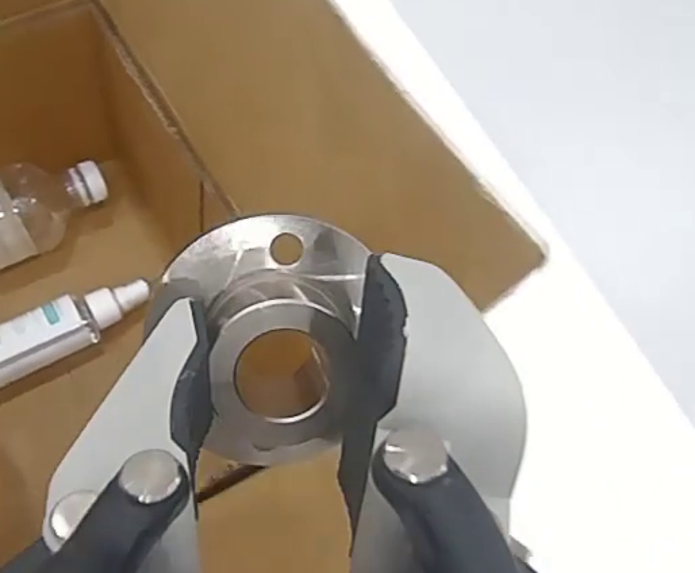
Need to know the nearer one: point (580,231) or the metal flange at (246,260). the metal flange at (246,260)
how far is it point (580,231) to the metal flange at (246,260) 131.9cm
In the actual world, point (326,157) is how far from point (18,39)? 23.7cm
